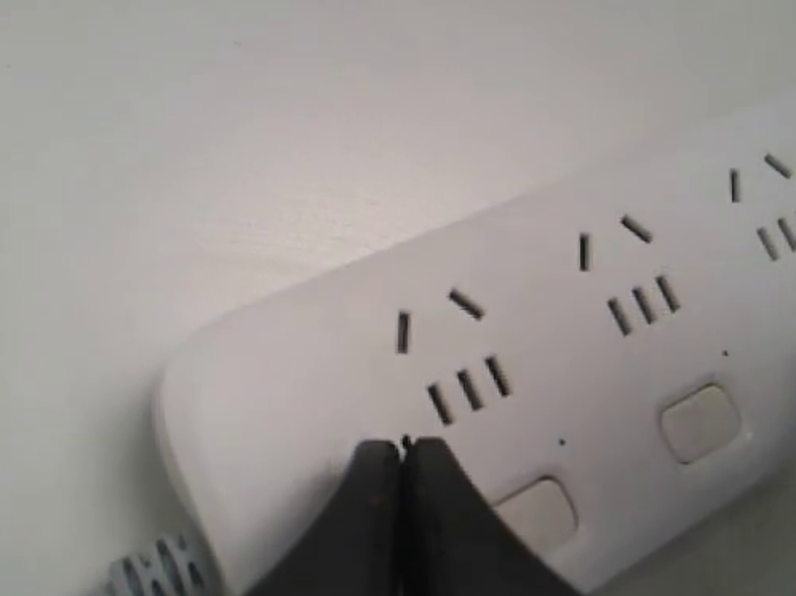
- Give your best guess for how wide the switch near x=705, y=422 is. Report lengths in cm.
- 1.2 centimeters.
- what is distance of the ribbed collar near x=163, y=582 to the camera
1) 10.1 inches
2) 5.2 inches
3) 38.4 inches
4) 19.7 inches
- 2) 5.2 inches
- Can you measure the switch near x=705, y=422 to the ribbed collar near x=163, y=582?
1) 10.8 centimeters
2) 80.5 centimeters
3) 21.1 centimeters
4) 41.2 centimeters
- 1) 10.8 centimeters
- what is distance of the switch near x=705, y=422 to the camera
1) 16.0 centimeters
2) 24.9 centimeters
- 1) 16.0 centimeters
